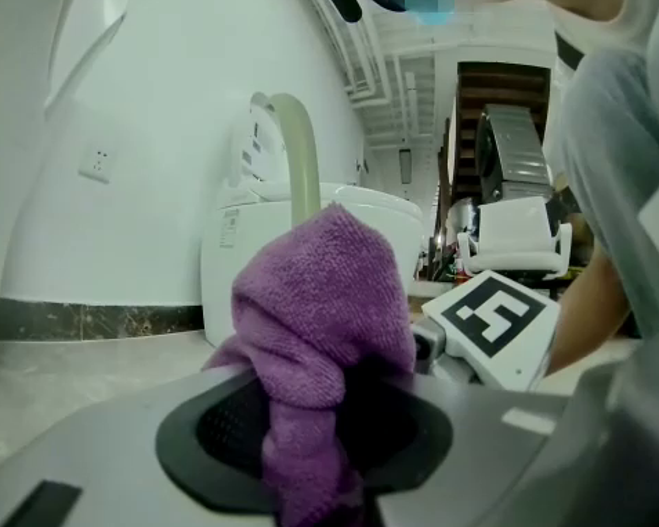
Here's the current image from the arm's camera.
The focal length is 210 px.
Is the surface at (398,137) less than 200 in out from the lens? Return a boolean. True
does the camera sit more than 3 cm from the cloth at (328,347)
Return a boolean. True
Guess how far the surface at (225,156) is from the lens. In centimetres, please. 67.5 cm or so.
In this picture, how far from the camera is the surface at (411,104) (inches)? 91.9 in from the camera.
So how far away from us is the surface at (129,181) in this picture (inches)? I'd say 14.5 in.
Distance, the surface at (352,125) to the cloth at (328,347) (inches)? Approximately 116.3 in.
